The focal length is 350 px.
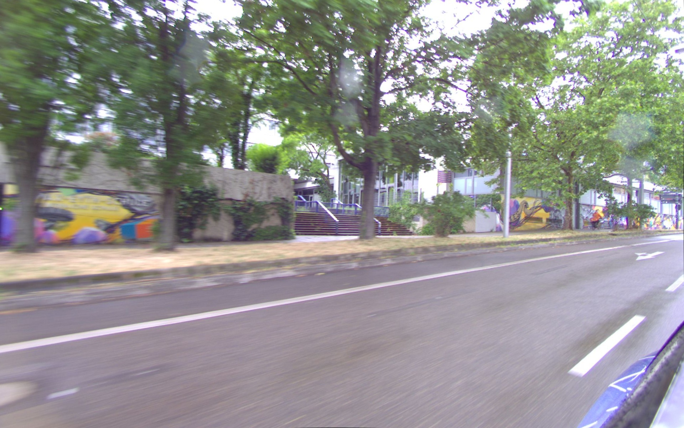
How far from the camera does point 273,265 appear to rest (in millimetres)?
8564

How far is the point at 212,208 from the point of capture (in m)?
17.1

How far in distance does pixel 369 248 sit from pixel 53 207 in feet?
41.7

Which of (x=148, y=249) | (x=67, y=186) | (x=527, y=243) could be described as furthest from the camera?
(x=527, y=243)

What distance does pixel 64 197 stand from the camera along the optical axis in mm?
14279

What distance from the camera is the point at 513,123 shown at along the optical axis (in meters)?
16.5

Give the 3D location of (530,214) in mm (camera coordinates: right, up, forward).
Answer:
(17198, -373, 31448)

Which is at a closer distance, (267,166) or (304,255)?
(304,255)

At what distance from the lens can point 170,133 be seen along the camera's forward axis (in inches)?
357

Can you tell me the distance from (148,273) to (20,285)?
6.06 feet

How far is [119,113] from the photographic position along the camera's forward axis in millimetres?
7504

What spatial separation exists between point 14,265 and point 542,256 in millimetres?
14802

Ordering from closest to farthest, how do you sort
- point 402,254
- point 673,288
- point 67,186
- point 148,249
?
point 673,288
point 148,249
point 402,254
point 67,186

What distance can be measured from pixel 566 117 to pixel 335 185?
31902 millimetres

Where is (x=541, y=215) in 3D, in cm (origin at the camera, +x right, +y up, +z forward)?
(1866, -52, 3230)

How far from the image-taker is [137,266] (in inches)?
279

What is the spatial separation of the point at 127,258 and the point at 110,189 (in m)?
8.11

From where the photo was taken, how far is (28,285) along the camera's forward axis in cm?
570

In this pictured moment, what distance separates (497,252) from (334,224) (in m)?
13.0

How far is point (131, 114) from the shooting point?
803cm

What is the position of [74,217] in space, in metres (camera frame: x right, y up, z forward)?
(-10.71, -0.30, 14.42)

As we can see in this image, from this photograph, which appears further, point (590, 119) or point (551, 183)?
point (551, 183)

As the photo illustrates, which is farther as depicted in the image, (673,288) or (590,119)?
(590,119)
